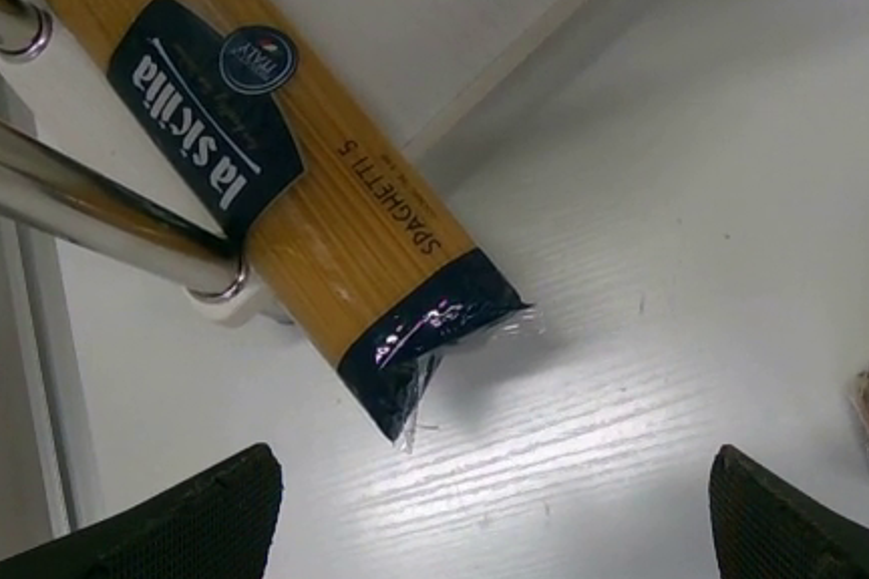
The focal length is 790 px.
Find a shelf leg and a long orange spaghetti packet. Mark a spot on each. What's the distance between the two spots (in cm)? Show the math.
Shelf leg: pixel (59, 200), depth ≈ 23.1 cm
Long orange spaghetti packet: pixel (260, 149), depth ≈ 30.0 cm
Difference across the image ≈ 5.0 cm
Depth difference = 30.0 − 23.1 = 6.9 cm
Straight-line distance = √(difference across the image² + depth difference²) = √(5.0² + 6.9²) = 8.5 cm
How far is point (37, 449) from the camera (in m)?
0.433
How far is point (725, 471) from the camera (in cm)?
13.8
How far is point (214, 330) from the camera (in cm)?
40.2
